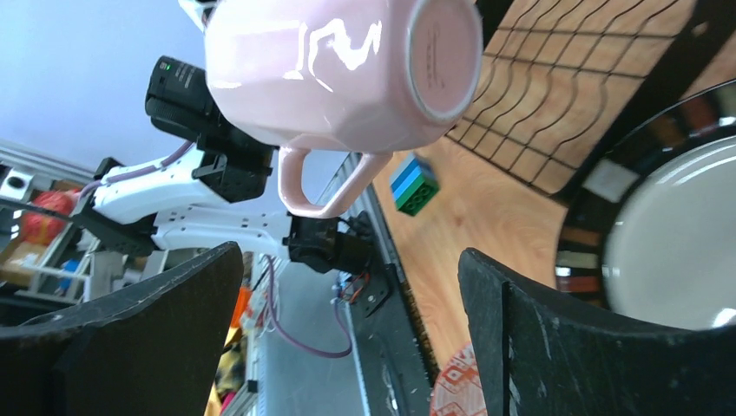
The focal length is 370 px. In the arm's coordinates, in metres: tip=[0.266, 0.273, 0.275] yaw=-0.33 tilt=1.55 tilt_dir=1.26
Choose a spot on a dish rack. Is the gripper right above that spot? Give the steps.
Dish rack: pixel (594, 62)
Going straight down, the gripper lands at: (645, 360)
Offset right in the picture ≈ 0.076 m, ignoring height (the point only appears left of the landing spot because of the viewpoint)
Offset up in the picture ≈ 0.283 m
Picture right, in the arm's axes = (cos(yaw), sin(yaw)) = (cos(-0.33), sin(-0.33)) = (0.946, -0.324)
Picture up, in the arm's axes = (-sin(yaw), cos(yaw)) = (0.324, 0.946)
Move = offset right × picture right + offset up × picture up = 0.076 × (0.946, -0.324) + 0.283 × (0.324, 0.946) = (0.164, 0.243) m
New position = tip + move = (0.266, 0.273) + (0.164, 0.243) = (0.430, 0.516) m
Length of the move = √(0.164² + 0.243²) = 0.293 m
Lined up (within 0.02 m)? 0.293 ≥ 0.02, so no
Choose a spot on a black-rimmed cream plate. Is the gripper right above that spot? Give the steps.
Black-rimmed cream plate: pixel (645, 264)
Going straight down, the gripper lands at: (645, 360)
Offset right in the picture ≈ 0.040 m
Offset up in the picture ≈ 0.046 m
Picture right, in the arm's axes = (cos(yaw), sin(yaw)) = (cos(-0.33), sin(-0.33)) = (0.946, -0.324)
Picture up, in the arm's axes = (-sin(yaw), cos(yaw)) = (0.324, 0.946)
Move = offset right × picture right + offset up × picture up = 0.040 × (0.946, -0.324) + 0.046 × (0.324, 0.946) = (0.053, 0.031) m
New position = tip + move = (0.266, 0.273) + (0.053, 0.031) = (0.319, 0.304) m
Length of the move = √(0.053² + 0.031²) = 0.061 m
Lined up (within 0.02 m)? 0.061 ≥ 0.02, so no
